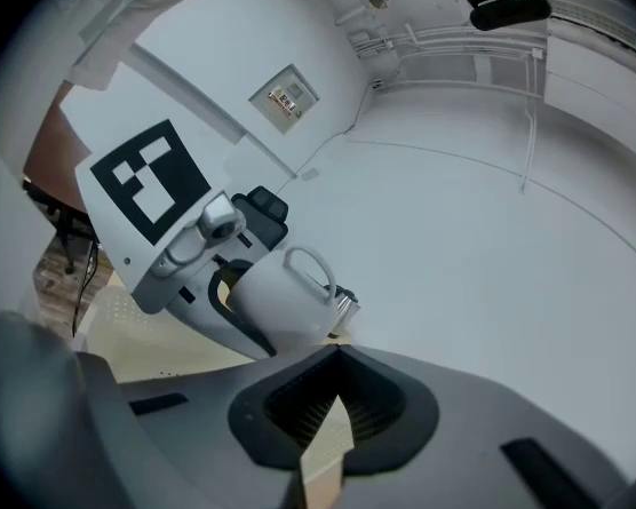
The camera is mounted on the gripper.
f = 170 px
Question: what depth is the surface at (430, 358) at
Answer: About 0.57 m

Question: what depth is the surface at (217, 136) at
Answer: About 1.14 m

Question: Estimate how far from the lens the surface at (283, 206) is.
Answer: About 1.28 m

